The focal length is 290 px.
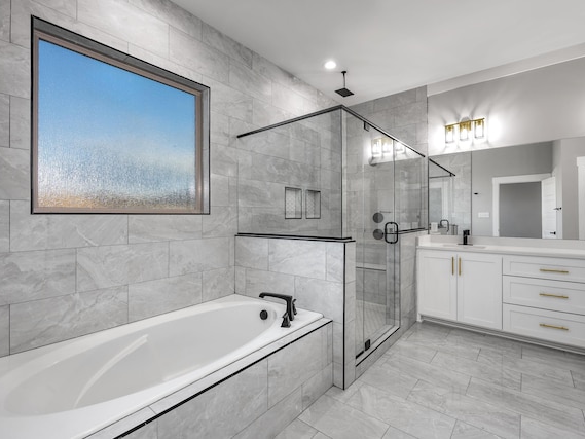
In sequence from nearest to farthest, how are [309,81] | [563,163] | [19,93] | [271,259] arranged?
[19,93]
[271,259]
[563,163]
[309,81]

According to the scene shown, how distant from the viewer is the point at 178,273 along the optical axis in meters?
2.21

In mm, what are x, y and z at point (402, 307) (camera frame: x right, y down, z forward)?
(1123, 904, 2996)

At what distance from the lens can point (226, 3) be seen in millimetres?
2233

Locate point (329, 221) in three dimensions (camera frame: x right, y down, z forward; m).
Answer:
(0.27, 0.01, 2.11)

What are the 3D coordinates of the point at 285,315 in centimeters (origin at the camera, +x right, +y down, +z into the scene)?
(-5, 61, 186)

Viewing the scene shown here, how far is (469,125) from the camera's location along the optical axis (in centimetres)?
343

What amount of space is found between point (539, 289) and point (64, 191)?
12.3 feet

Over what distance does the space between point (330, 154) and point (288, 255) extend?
0.82m

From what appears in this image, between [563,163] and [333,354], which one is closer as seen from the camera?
[333,354]

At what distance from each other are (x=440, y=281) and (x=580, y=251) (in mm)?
1216

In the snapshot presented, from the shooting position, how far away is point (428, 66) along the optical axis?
3175 millimetres

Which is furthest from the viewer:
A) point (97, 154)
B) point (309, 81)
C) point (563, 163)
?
point (309, 81)

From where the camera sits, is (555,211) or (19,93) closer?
(19,93)

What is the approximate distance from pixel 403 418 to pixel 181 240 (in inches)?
74.4

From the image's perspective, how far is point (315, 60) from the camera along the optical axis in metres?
3.07

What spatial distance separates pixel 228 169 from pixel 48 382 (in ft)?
5.95

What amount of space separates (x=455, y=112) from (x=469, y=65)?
547mm

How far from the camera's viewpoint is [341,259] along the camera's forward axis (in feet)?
6.53

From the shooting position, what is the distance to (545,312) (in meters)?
2.57

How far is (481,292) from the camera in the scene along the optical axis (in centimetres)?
288

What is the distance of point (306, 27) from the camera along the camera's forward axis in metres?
2.54

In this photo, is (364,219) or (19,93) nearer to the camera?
(19,93)
